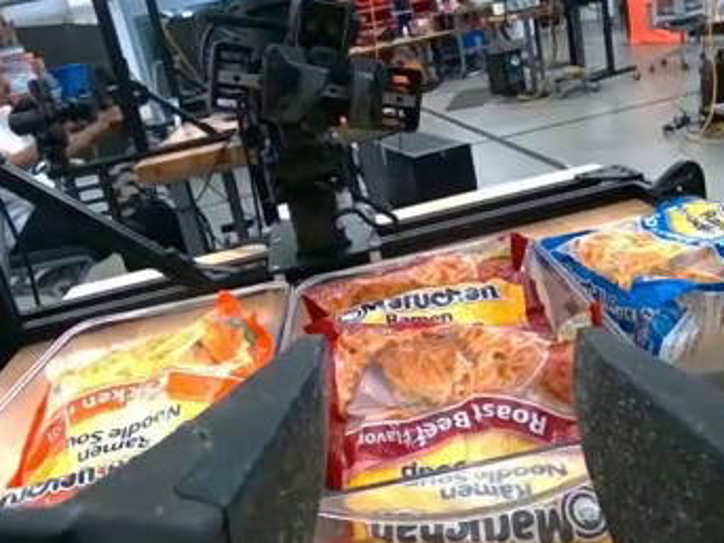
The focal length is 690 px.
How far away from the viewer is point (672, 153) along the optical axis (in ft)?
12.717

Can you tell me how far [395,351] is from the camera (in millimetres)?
321

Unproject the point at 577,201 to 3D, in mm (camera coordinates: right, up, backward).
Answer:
(248, 81, -786)

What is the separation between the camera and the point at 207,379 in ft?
1.143

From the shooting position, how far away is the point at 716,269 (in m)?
0.333

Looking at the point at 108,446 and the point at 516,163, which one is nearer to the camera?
the point at 108,446

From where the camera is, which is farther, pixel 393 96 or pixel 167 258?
pixel 167 258

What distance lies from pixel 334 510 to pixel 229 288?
20.08 inches

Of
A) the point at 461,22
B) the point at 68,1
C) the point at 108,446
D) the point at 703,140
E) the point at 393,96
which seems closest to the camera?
the point at 108,446

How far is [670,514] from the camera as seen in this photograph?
77 mm

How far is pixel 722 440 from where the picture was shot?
70 mm

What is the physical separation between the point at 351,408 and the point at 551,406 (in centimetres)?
8.7

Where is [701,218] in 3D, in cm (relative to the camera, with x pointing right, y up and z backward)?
(19.7, 3.1, -39.1)

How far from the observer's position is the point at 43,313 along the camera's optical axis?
0.814 m

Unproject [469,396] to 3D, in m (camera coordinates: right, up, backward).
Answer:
(0.047, -0.055, -0.303)

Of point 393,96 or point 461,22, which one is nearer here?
point 393,96

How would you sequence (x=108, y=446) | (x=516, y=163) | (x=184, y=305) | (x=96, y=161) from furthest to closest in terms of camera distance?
1. (x=516, y=163)
2. (x=96, y=161)
3. (x=184, y=305)
4. (x=108, y=446)

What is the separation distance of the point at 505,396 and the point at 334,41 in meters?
0.402

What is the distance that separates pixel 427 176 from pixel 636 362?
267.2 centimetres

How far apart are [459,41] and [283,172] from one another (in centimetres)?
583.4

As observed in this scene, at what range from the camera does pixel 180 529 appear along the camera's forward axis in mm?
52

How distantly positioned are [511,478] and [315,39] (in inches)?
17.25

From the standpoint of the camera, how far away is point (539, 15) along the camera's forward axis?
5673mm
